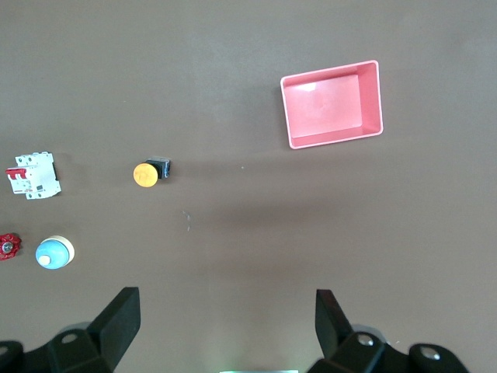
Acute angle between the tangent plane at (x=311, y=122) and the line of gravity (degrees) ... 89
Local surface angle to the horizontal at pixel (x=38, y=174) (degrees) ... 77
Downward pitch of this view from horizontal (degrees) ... 76
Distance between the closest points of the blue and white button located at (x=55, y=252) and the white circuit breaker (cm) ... 8.4
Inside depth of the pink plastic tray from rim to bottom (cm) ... 6.5
